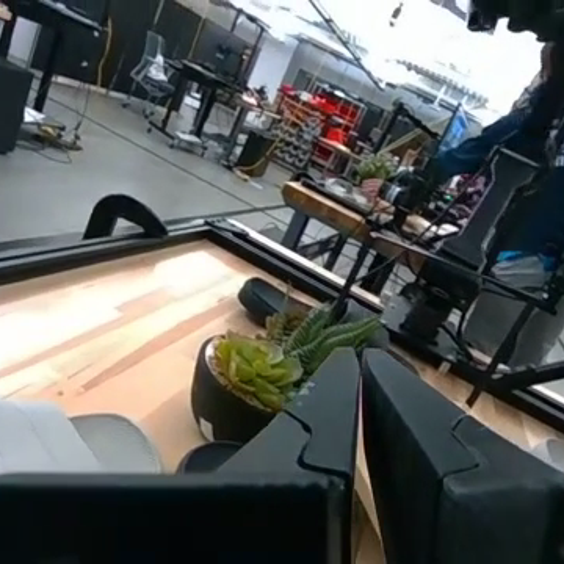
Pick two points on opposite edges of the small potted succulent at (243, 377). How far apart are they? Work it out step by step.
Real size: about 13.0 cm
Opposite edges: (195, 417), (328, 308)
Size in pixels = sqrt((328 - 195)^2 + (417 - 308)^2) = 172 px
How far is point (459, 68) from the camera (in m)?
4.57
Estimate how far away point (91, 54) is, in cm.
436.6
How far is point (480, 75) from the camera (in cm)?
452.4
